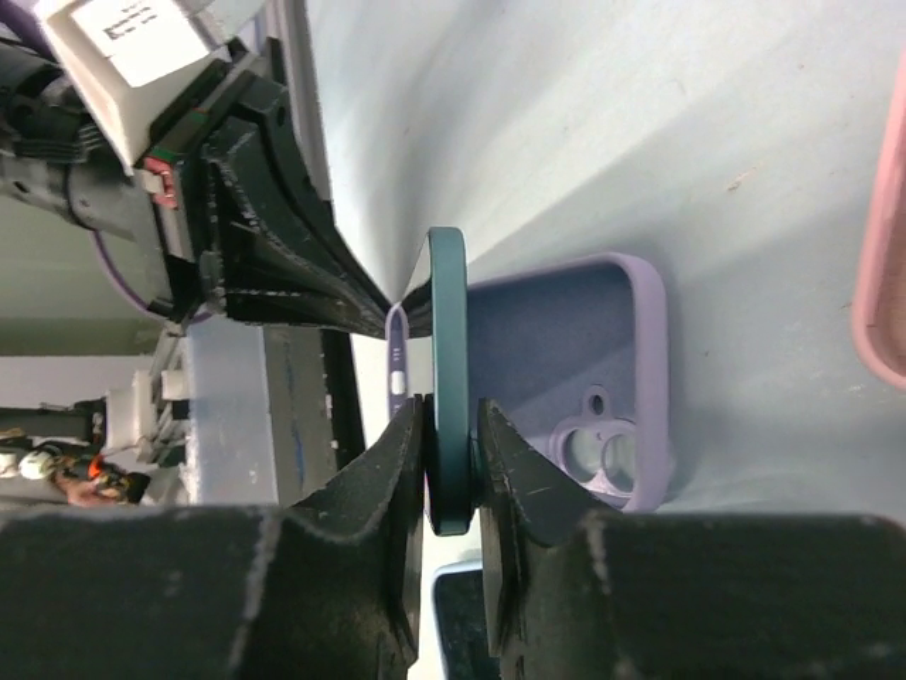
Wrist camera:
lateral move to align with the phone case at (559,333) (mm)	35 to the right
